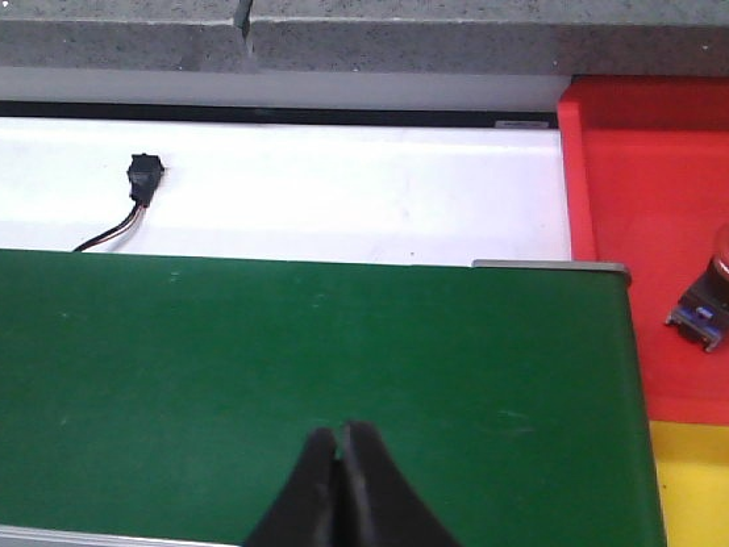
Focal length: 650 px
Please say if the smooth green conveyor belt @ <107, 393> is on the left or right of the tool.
Left
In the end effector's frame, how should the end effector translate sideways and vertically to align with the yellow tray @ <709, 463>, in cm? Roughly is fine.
Right 19 cm, down 13 cm
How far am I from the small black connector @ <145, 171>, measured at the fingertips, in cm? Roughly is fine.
40 cm
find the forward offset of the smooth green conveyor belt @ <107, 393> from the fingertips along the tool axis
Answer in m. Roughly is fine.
0.18 m
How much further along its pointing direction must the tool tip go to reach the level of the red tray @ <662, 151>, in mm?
366 mm
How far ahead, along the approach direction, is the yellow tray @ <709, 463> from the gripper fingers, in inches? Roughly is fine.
8 in
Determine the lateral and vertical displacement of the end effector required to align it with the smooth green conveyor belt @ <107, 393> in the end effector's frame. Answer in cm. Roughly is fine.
Left 12 cm, down 8 cm
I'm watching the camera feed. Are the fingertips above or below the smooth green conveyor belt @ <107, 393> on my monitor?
Below
